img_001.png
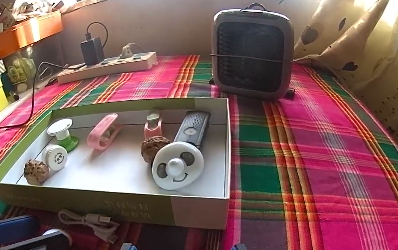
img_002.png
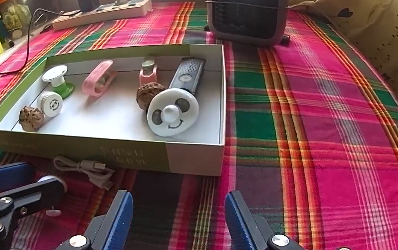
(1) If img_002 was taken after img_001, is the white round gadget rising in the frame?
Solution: yes
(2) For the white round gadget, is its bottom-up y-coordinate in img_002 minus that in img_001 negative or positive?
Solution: positive
